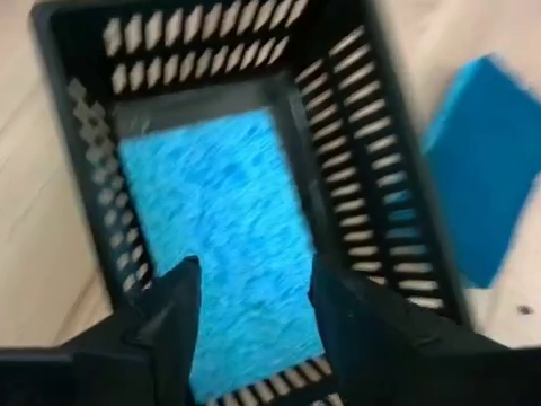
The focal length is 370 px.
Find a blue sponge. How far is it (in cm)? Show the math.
Pixel: (221, 220)
Opposite edges: (193, 124), (271, 374)
Apparent size = √((271 - 193)² + (374 - 124)²) = 262 px
Real size ≈ 10.5 cm
Distance from the camera = focal length · real size / apparent size = 370 · 10.5 / 262 = 14.8 cm
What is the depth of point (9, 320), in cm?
13.4
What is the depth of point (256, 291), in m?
0.141
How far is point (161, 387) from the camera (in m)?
0.064
